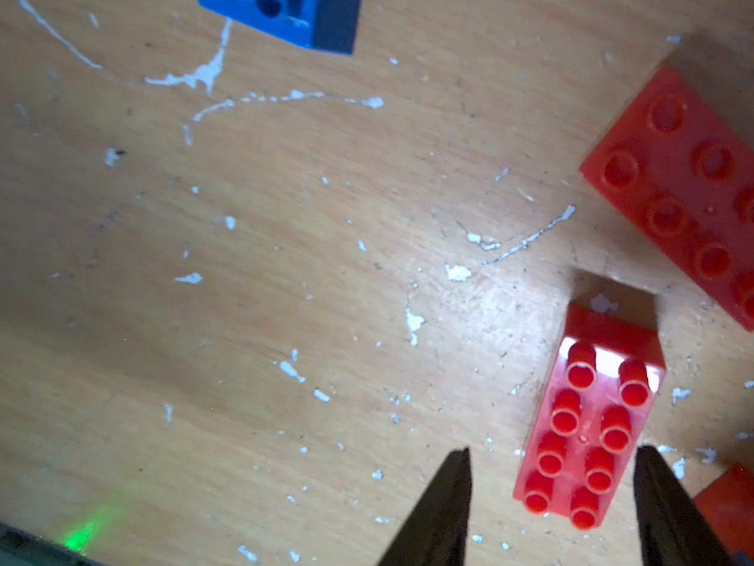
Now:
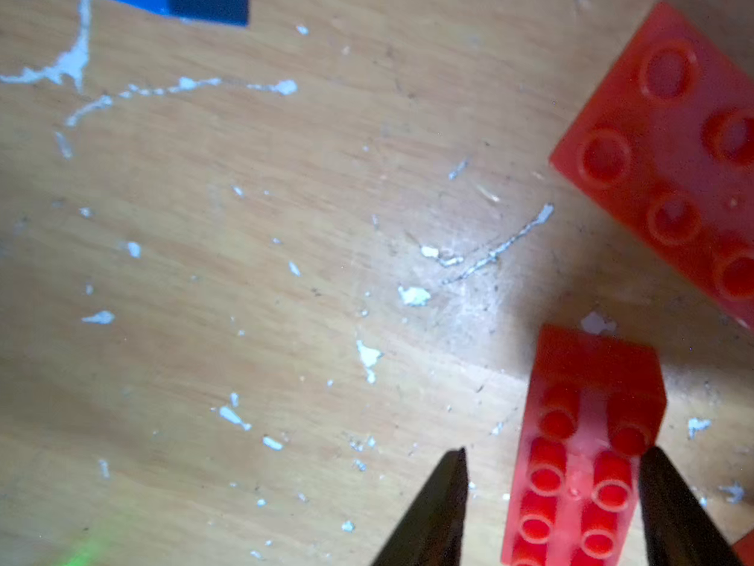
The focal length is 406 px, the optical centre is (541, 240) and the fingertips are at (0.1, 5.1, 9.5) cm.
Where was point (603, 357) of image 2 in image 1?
[610, 332]
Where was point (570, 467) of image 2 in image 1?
[583, 416]
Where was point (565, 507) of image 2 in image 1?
[574, 451]
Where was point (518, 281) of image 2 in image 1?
[542, 265]
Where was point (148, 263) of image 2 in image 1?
[239, 234]
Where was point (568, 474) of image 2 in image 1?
[581, 421]
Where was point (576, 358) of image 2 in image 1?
[587, 329]
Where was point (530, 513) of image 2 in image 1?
[547, 450]
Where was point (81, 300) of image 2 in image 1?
[177, 263]
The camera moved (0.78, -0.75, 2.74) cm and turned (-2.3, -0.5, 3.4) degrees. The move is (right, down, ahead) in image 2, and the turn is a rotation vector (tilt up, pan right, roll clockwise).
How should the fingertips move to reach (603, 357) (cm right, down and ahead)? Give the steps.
Match in image 1: (610, 332)
Lens distortion: small
Without the rotation = (610, 332) rotated by (2.3, 0.5, -3.4) degrees = (618, 311)
Disparity in y = 311 - 357 = -46 px
Pixels from centre = 311 - 240 = 71 px
Depth = (focal length * move down - pixels from centre * move ahead) / disparity = (406 * (-0.75) - 71 * 2.74) / (-46) = (-304.5 - 194.54) / (-46) = -499.04 / (-46) = 10.8 cm
Right of the camera ≈ 1.6 cm
Down from the camera ≈ 2.9 cm
From the fingertips = (right, down, depth) - fingertips = (1.6, 2.9, 10.8) - (0.1, 5.1, 9.5) = (1.5, -2.2, 1.3) cm
Between the fingers? no
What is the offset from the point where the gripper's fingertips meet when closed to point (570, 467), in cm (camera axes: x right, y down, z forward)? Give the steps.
Match in image 1: (583, 416)
Lens distortion: small
Without the rotation = (583, 416) rotated by (2.3, 0.5, -3.4) degrees = (596, 394)
Disparity in y = 394 - 467 = -73 px
Pixels from centre = 394 - 240 = 154 px
Depth = (focal length * move down - pixels from centre * move ahead) / disparity = (406 * (-0.75) - 154 * 2.74) / (-73) = (-304.5 - 421.96) / (-73) = -726.46 / (-73) = 10.0 cm
Right of the camera ≈ 0.7 cm
Down from the camera ≈ 5.2 cm
From the fingertips = (right, down, depth) - fingertips = (0.7, 5.2, 10.0) - (0.1, 5.1, 9.5) = (0.6, 0.1, 0.5) cm
Between the fingers? yes
